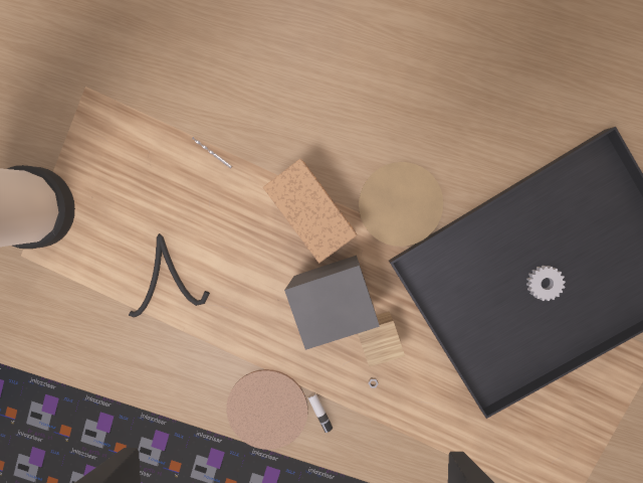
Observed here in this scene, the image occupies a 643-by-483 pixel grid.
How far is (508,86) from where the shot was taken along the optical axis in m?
0.439

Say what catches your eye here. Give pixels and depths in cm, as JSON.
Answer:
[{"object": "nut", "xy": [372, 379], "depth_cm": 46.9}, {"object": "coaster", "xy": [267, 409], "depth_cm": 47.9}, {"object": "battery", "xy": [319, 412], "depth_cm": 47.0}, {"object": "block", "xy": [331, 303], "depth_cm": 39.0}, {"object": "box", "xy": [309, 210], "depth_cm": 40.3}, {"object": "cube", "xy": [382, 341], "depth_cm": 43.1}]

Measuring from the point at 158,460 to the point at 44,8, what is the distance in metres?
1.431

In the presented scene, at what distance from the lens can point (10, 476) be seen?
1485 millimetres

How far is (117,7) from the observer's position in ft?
1.482

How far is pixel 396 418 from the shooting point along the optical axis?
47.7cm

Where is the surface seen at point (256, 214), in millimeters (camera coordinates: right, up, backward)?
(-71, 29, -464)

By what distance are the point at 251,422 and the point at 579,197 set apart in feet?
1.406

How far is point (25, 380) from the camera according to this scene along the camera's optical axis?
145.1 centimetres

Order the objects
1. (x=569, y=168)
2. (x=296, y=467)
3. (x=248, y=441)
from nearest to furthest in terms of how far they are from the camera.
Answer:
(x=569, y=168) < (x=248, y=441) < (x=296, y=467)

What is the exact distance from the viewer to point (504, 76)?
17.27 inches

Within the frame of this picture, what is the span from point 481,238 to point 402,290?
10.0 centimetres

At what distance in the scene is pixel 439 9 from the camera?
436 millimetres

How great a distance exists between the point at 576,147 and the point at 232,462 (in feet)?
4.673

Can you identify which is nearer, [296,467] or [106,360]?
[106,360]

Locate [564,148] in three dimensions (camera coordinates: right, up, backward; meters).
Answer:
(0.252, 0.096, -0.442)

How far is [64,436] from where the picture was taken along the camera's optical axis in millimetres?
1462

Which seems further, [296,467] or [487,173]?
[296,467]
